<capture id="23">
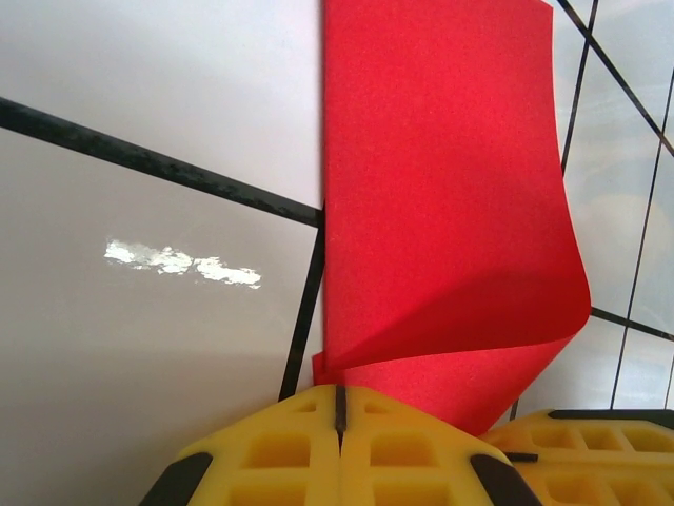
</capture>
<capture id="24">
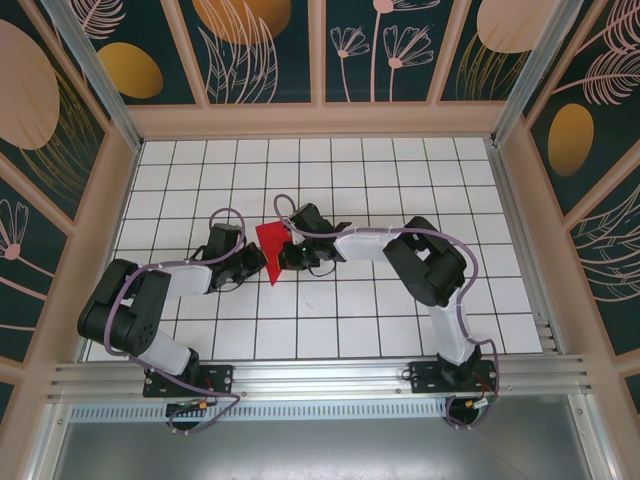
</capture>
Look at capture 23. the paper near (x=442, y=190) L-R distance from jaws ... 0.027m right
